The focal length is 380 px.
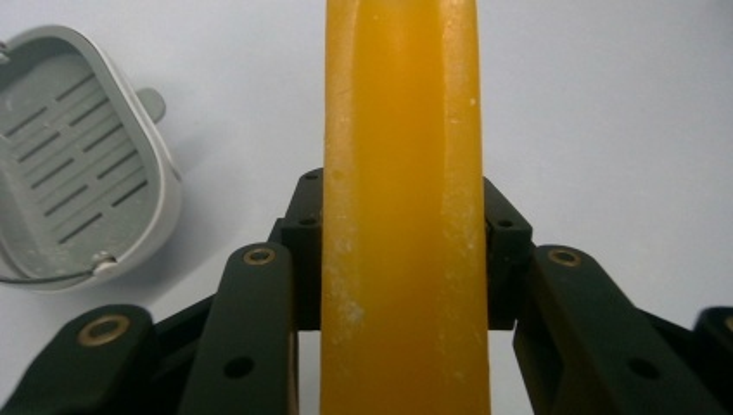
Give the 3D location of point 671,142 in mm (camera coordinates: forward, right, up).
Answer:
(267, 219, 47)

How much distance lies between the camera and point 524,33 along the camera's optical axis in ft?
0.907

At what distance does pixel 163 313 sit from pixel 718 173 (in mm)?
373

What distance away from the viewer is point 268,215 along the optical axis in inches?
8.63

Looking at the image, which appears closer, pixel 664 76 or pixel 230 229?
pixel 230 229

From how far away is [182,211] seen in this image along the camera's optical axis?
0.214 metres

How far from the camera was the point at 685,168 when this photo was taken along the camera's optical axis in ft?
0.864

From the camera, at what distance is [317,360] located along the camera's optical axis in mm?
201

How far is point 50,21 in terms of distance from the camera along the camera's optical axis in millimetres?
236

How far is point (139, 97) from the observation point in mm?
181

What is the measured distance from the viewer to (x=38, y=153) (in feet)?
0.608

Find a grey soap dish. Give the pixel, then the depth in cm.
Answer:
[73,170], 18.2 cm

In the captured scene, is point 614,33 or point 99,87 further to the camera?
point 614,33

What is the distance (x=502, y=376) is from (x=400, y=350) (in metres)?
0.168

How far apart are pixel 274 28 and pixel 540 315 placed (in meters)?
0.251

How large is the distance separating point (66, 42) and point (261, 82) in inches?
3.91

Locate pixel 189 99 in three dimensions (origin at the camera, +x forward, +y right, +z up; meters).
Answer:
(0.233, -0.111, 0.068)

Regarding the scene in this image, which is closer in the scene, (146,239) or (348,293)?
(348,293)
